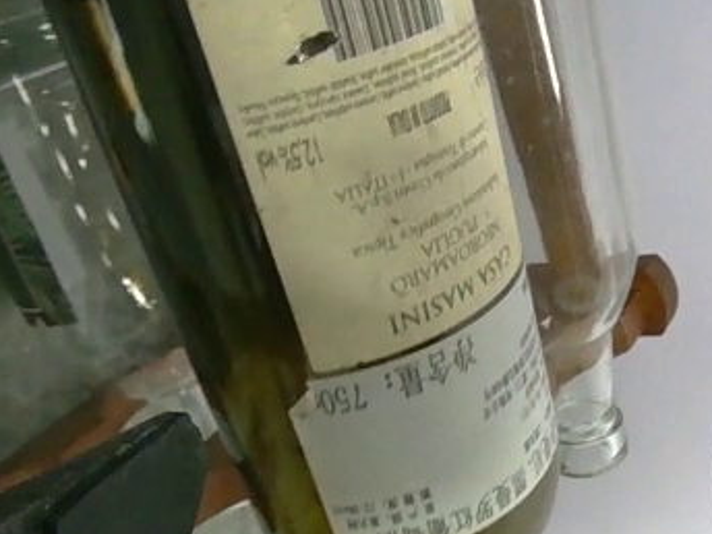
### The wine bottle at (305, 181) is how far from the camera?
A) 15.4cm
B) 8.8cm
A

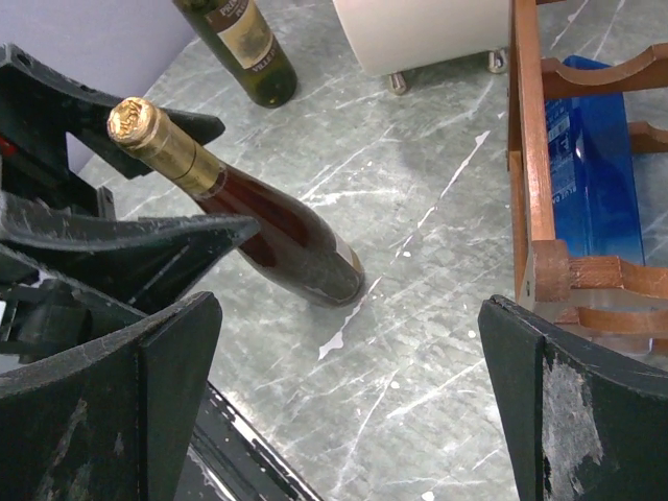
### The point at (100, 360) is how far from the camera?
A) 4.0cm
B) 6.0cm
C) 9.1cm
C

